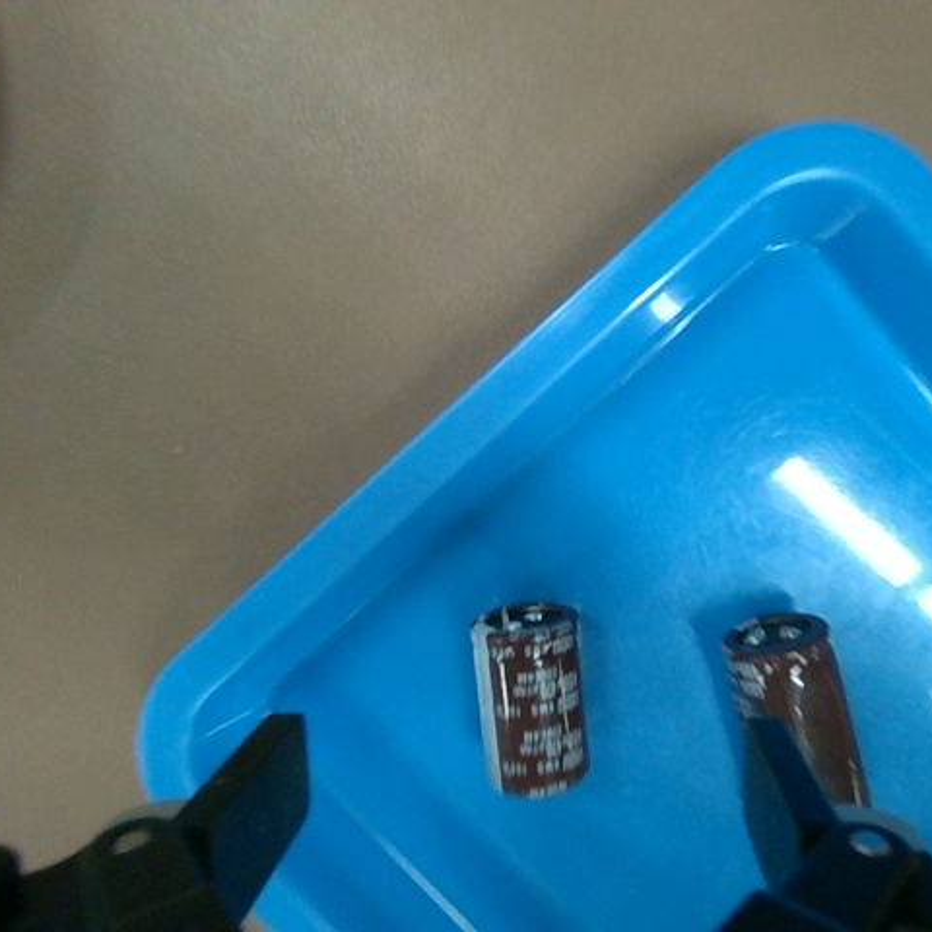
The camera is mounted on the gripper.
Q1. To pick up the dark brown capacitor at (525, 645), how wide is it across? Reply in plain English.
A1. Around 2.8 centimeters across.

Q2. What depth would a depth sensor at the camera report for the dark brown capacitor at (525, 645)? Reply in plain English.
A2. The camera is 19.7 centimeters from the dark brown capacitor at (525, 645).

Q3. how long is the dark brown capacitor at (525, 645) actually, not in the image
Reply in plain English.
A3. Maybe 5.1 centimeters.

